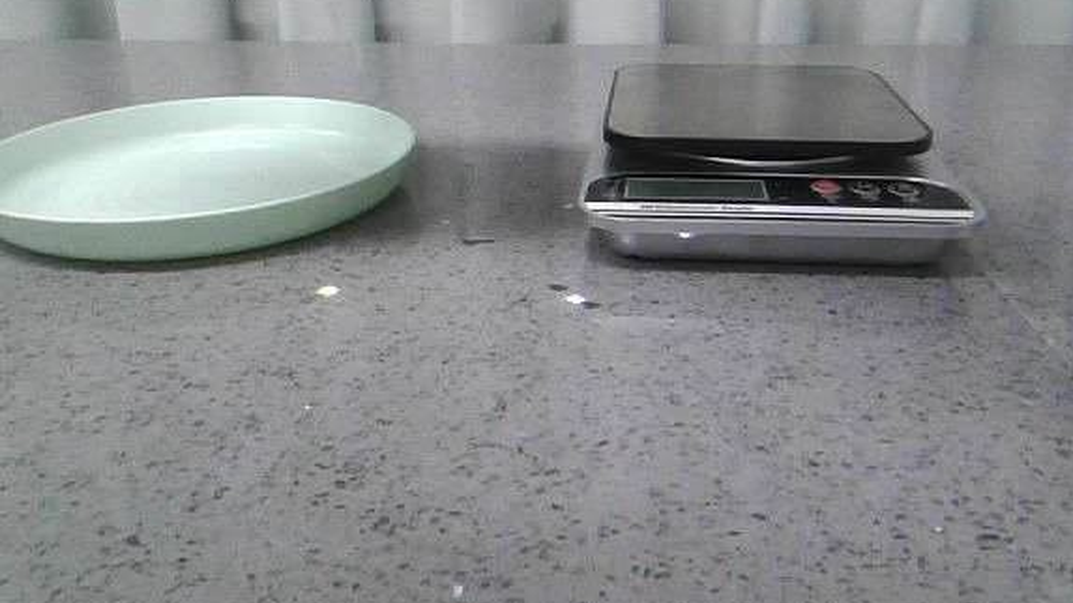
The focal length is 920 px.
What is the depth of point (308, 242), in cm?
35.7
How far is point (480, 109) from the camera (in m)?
0.78
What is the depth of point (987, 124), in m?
0.86
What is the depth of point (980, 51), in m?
0.83
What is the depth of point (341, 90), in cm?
78.0
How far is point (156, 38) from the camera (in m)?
0.77
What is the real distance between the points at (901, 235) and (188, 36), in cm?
66.1
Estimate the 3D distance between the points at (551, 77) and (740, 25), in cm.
17.6
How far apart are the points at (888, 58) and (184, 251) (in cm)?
66.7
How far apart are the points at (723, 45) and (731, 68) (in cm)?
2.1
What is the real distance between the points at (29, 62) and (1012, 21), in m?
0.85
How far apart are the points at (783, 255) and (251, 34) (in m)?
0.65
